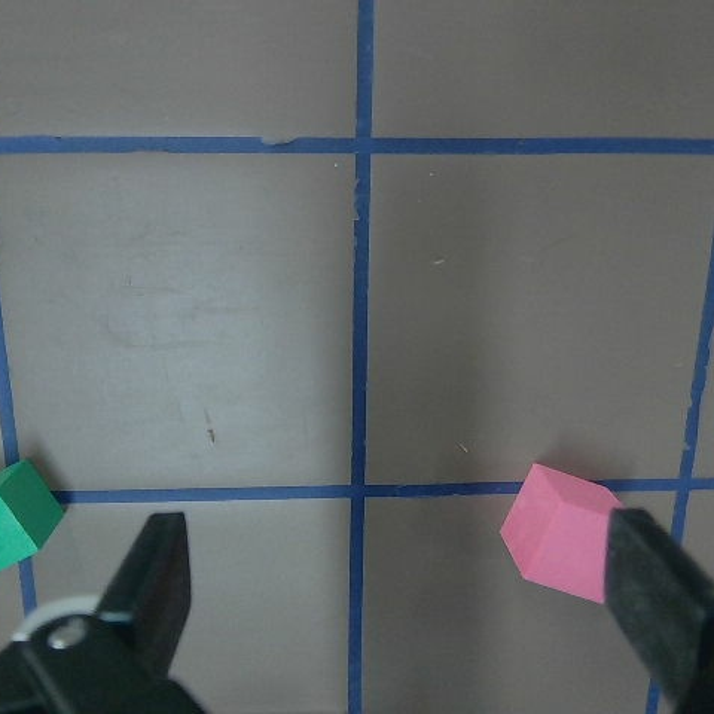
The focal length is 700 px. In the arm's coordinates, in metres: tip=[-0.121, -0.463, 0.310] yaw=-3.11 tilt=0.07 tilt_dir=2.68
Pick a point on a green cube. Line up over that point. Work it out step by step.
Green cube: at (5, 516)
Going straight down, the gripper lands at: (344, 302)
Offset right in the image: about -0.218 m
Offset up in the image: about -0.121 m
Image right, in the arm's axes = (cos(yaw), sin(yaw)) = (cos(-3.11), sin(-3.11)) = (-1.000, -0.032)
Image up, in the arm's axes = (-sin(yaw), cos(yaw)) = (0.032, -1.000)
Move = offset right * image right + offset up * image up = -0.218 * (-1.000, -0.032) + (-0.121) * (0.032, -1.000) = (0.214, 0.128) m
Goal = tip + move = (-0.121, -0.463) + (0.214, 0.128) = (0.093, -0.335) m
Length of the move = sqrt(0.214^2 + 0.128^2) = 0.249 m
Lined up before moving (within 0.02 m)? 0.249 >= 0.02, so no
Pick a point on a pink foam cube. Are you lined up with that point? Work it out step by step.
Pink foam cube: at (554, 531)
Going straight down, the gripper lands at: (344, 302)
Offset right in the image: about 0.128 m
Offset up in the image: about -0.142 m
Image right, in the arm's axes = (cos(yaw), sin(yaw)) = (cos(-3.11), sin(-3.11)) = (-1.000, -0.032)
Image up, in the arm's axes = (-sin(yaw), cos(yaw)) = (0.032, -1.000)
Move = offset right * image right + offset up * image up = 0.128 * (-1.000, -0.032) + (-0.142) * (0.032, -1.000) = (-0.133, 0.138) m
Goal = tip + move = (-0.121, -0.463) + (-0.133, 0.138) = (-0.254, -0.325) m
Length of the move = sqrt((-0.133)^2 + 0.138^2) = 0.192 m
Lined up (within 0.02 m)? 0.192 >= 0.02, so no
